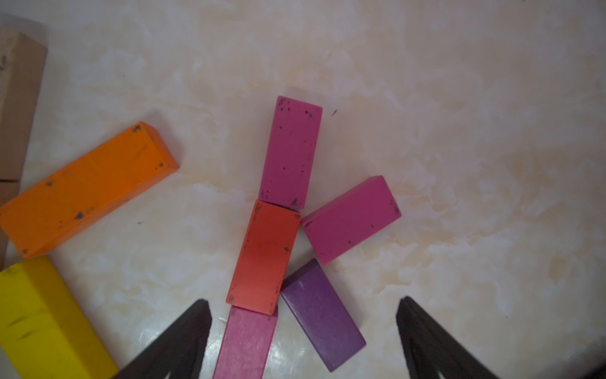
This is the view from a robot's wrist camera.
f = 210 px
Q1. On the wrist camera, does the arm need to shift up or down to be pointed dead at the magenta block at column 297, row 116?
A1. Up

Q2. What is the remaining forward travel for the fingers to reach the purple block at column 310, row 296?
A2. 29 mm

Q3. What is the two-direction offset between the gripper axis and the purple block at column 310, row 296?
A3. 6 mm right, 28 mm down

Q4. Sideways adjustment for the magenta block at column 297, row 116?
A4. 3 mm left

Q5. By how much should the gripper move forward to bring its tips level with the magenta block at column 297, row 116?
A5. 72 mm

